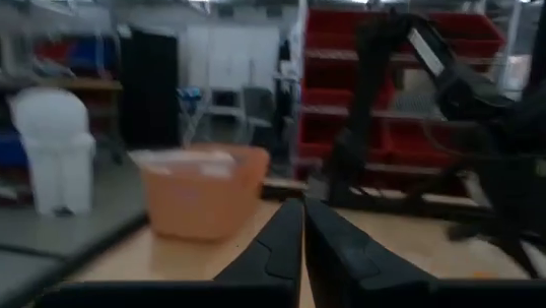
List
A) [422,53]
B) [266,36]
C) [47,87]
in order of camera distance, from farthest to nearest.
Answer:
[266,36] → [47,87] → [422,53]

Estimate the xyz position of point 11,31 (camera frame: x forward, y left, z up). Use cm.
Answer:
(411.2, 329.7, 154.9)

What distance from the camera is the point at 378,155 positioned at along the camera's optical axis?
2.03m

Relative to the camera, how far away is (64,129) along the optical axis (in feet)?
7.27

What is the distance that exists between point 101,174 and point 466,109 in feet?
11.96

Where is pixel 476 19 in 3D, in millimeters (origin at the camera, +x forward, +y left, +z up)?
(1864, -1164, 766)

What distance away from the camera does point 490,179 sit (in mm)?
411

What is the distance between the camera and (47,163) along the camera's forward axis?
2.31m

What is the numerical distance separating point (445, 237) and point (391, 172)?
1533 millimetres

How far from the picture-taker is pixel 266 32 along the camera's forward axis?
4.24 meters

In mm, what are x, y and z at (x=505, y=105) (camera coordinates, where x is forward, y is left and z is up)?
(413, -296, 62)

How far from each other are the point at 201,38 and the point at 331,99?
293.9 centimetres

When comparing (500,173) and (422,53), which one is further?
(422,53)

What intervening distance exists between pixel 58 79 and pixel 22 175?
3.263 feet

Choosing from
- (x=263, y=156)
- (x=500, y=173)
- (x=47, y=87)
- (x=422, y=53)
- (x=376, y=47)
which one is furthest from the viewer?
(x=47, y=87)

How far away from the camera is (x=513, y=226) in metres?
0.40

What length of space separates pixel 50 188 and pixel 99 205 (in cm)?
37.7

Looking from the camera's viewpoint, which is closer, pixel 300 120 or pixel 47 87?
pixel 300 120

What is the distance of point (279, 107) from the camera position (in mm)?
3274

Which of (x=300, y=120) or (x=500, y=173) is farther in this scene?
(x=300, y=120)

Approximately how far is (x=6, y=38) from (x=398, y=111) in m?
4.74

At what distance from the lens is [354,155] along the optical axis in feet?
2.35

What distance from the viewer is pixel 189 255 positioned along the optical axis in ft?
1.69
